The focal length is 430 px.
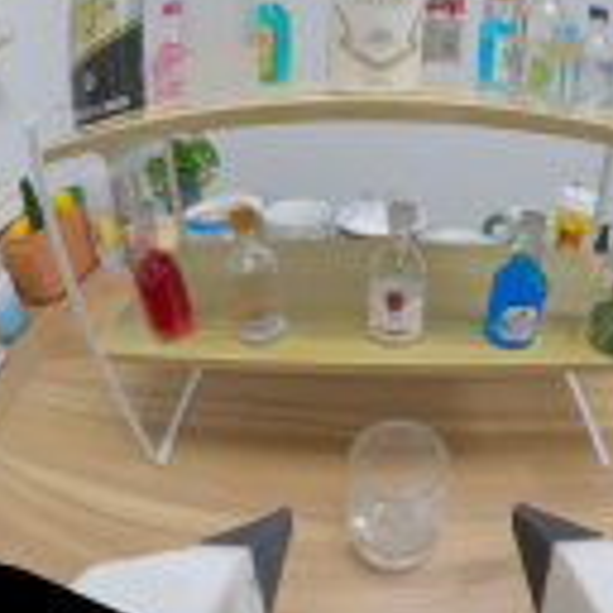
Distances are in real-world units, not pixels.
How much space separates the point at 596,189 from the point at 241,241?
7.350 feet

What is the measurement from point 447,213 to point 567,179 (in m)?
0.680

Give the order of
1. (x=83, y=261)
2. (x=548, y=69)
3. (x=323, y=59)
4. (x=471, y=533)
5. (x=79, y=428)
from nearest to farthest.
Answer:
(x=548, y=69)
(x=471, y=533)
(x=79, y=428)
(x=83, y=261)
(x=323, y=59)

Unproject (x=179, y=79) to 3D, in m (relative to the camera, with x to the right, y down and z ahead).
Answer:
(-0.117, -0.190, 0.307)

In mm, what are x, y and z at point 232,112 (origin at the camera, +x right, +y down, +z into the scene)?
(-43, -100, 201)

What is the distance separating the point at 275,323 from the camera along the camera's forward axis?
0.302 m

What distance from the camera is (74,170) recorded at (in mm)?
1192

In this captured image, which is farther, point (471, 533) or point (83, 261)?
point (83, 261)

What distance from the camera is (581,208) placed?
590 millimetres

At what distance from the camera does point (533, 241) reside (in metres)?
0.240

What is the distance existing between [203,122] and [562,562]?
0.239 metres

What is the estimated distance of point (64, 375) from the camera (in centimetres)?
54.5

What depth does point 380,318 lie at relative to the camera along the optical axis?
0.281m

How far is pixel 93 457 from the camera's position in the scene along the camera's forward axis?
42.0 cm

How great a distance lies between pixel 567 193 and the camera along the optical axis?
610mm

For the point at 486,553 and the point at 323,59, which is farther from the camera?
the point at 323,59

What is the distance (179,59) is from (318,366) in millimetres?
279
